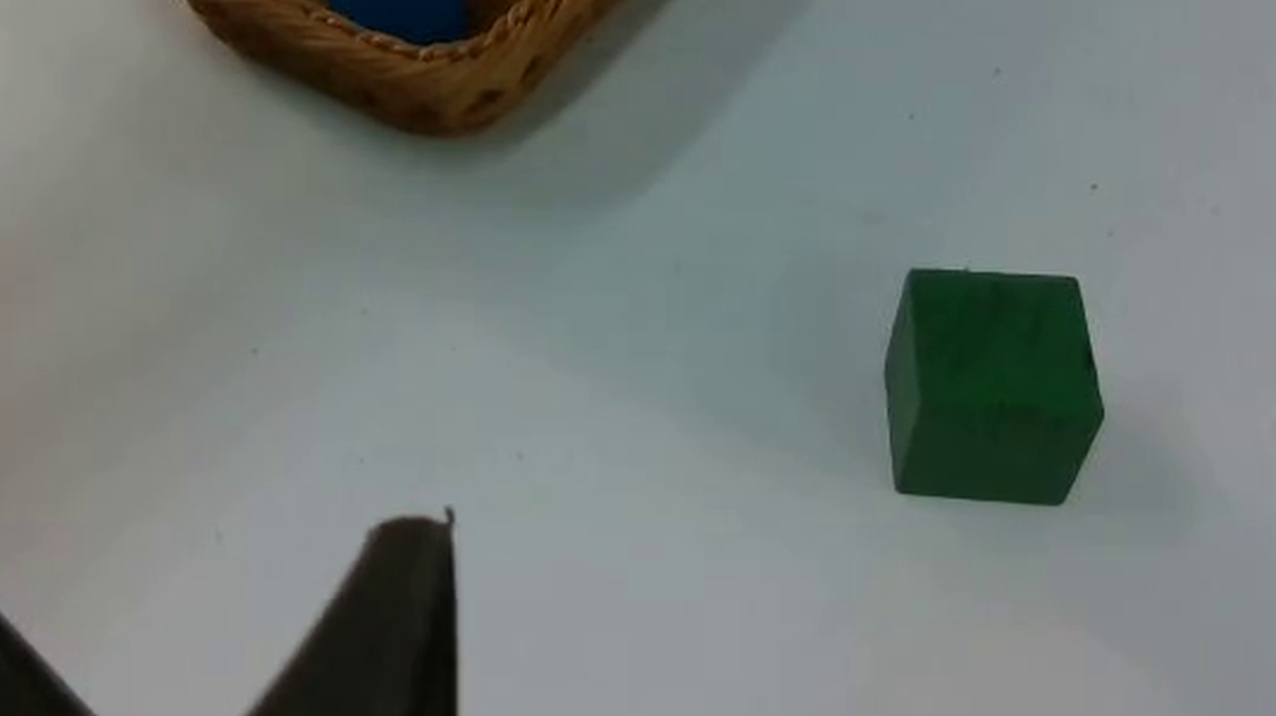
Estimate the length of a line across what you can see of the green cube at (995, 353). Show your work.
Actual span ≈ 6.7 cm
Opposite edges: (988, 500), (1000, 273)
Span in the image = √((1000 − 988)² + (500 − 273)²) = 227 px
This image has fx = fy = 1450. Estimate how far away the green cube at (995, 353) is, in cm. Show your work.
Depth = focal length × actual span / span in the image = 1450 × 6.7 / 227 = 42.8 cm
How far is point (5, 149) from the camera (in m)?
0.553
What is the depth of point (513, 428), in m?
0.459
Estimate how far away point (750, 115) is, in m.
0.544
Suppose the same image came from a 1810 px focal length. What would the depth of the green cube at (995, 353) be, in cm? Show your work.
Depth = focal length × actual span / span in the image = 1810 × 6.7 / 227 = 53.4 cm
